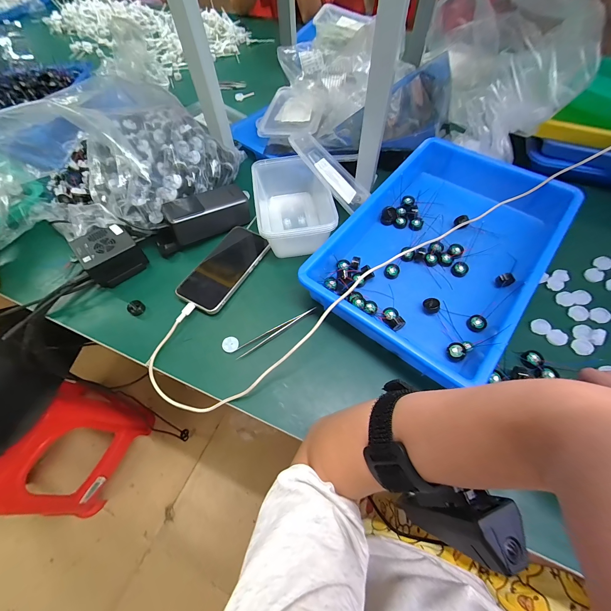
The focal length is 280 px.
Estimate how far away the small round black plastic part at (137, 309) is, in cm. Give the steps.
Edge pixels: (126, 308), (146, 308)
Physical span: about 2.8 cm
Span in pixels = 146 - 126 = 20 px
Depth = focal length * physical span / span in pixels = 280 * 2.8 / 20 = 39.2 cm
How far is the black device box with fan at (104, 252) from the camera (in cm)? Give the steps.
Edge pixels: (93, 227), (125, 280)
Physical span: about 9.6 cm
Span in pixels = sqrt((125 - 93)^2 + (280 - 227)^2) = 62 px
Depth = focal length * physical span / span in pixels = 280 * 9.6 / 62 = 43.4 cm
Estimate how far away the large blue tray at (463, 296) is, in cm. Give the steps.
Edge pixels: (522, 168), (414, 368)
Physical span: about 33.1 cm
Span in pixels = sqrt((522 - 414)^2 + (368 - 168)^2) = 227 px
Depth = focal length * physical span / span in pixels = 280 * 33.1 / 227 = 40.8 cm
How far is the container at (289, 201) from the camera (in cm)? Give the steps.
Edge pixels: (296, 155), (296, 257)
Physical span: about 16.5 cm
Span in pixels = 257 - 155 = 102 px
Depth = focal length * physical span / span in pixels = 280 * 16.5 / 102 = 45.3 cm
